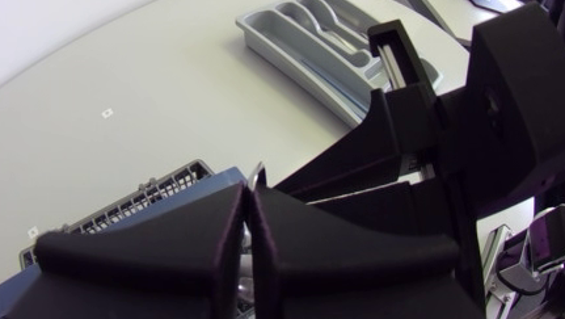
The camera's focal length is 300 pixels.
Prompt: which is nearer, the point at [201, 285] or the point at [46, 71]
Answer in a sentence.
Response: Looking at the point at [201, 285] and the point at [46, 71], what sits nearer the lens is the point at [201, 285].

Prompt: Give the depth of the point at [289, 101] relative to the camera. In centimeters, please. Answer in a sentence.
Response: From the viewpoint of this photo, the point at [289, 101] is 49.5 cm away.

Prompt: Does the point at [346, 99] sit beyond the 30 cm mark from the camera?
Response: yes

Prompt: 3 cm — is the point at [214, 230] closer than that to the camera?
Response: no

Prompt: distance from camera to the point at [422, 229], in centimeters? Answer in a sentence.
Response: The camera's distance to the point at [422, 229] comes out to 10.2 cm.

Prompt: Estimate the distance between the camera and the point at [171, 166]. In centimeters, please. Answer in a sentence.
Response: In this image, the depth of the point at [171, 166] is roughly 40.2 cm.

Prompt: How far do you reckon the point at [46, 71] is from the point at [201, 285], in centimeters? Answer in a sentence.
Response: The point at [201, 285] lies at a distance from the point at [46, 71] of about 64.8 cm.

